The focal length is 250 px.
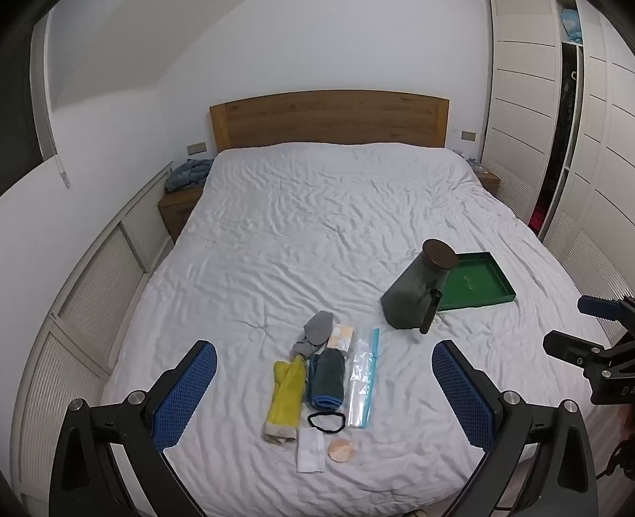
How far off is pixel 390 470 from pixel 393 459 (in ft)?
0.073

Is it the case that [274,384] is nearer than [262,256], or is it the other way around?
[274,384]

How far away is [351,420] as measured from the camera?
419mm

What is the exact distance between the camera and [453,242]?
839 mm

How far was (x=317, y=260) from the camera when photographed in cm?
79.8

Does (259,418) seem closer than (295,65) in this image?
Yes

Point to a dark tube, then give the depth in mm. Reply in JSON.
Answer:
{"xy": [429, 312], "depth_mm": 501}

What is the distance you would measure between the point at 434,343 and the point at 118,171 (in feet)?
5.527

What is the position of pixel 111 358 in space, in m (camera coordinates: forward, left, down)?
(0.932, 1.100, 0.511)

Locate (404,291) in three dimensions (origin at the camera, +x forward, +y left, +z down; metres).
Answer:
(0.561, -0.203, 0.075)

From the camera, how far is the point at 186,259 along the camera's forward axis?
0.823 meters

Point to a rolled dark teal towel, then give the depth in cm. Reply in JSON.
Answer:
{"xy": [327, 378], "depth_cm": 46.2}

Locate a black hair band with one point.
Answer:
(326, 419)

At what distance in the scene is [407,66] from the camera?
1.379 m

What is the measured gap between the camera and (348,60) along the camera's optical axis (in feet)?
4.467

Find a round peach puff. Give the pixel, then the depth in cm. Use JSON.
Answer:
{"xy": [342, 449], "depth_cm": 37.5}

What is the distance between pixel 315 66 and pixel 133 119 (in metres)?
1.249

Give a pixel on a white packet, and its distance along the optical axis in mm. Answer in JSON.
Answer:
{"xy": [311, 450], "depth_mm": 372}

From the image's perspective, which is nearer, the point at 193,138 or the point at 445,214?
the point at 445,214

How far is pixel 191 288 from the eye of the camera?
71.1cm

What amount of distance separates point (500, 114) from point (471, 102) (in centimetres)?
26.8

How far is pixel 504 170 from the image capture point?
1569mm

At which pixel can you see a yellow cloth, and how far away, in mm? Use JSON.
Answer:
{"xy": [285, 394], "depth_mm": 455}
